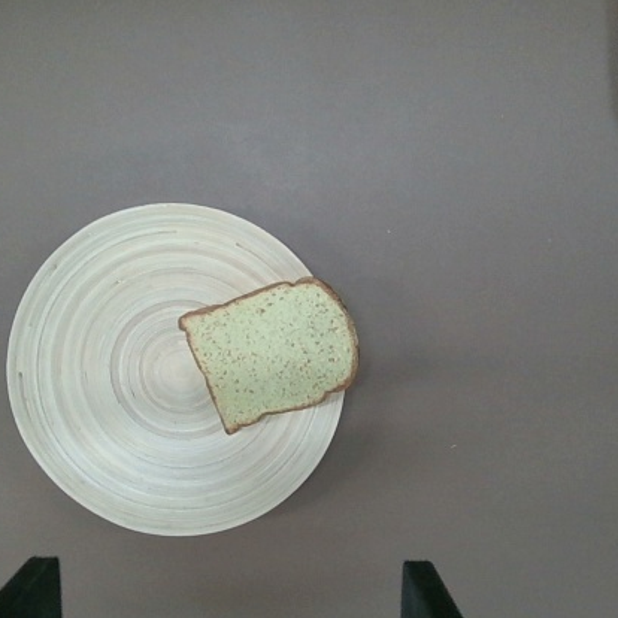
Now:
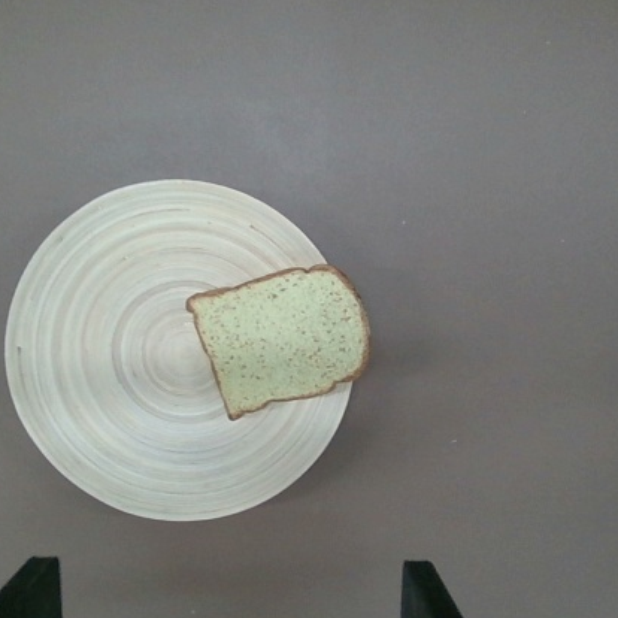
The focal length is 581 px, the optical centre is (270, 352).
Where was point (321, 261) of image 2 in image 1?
[306, 274]
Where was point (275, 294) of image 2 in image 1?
[263, 309]
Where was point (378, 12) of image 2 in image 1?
[350, 30]
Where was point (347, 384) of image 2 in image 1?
[339, 393]
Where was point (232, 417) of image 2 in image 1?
[229, 431]
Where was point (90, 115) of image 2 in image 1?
[79, 147]
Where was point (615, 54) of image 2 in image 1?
[589, 54]
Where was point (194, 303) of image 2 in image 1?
[186, 322]
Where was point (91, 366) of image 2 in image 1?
[91, 388]
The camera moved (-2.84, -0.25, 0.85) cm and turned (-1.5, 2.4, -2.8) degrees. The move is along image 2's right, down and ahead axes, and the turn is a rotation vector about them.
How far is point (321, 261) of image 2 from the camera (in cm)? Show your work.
In image 1: (306, 274)
Lens distortion: small
Without the rotation = (306, 274) rotated by (1.5, -2.4, 2.8) degrees = (286, 260)
Shift in x = 286 - 321 = -35 px
Pixels from centre = 286 - 270 = 16 px
Depth = (focal length * move right - pixels from centre * move ahead) / shift = (581 * (-2.84) - 16 * 0.85) / (-35) = (-1650.04 - 13.6) / (-35) = -1663.64 / (-35) = 47.5 cm
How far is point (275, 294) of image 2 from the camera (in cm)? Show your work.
In image 1: (263, 309)
Lens distortion: small
Without the rotation = (263, 309) rotated by (1.5, -2.4, 2.8) degrees = (241, 293)
Shift in x = 241 - 275 = -34 px
Pixels from centre = 241 - 270 = -29 px
Depth = (focal length * move right - pixels from centre * move ahead) / shift = (581 * (-2.84) - (-29) * 0.85) / (-34) = (-1650.04 - (-24.65)) / (-34) = -1625.39 / (-34) = 47.8 cm
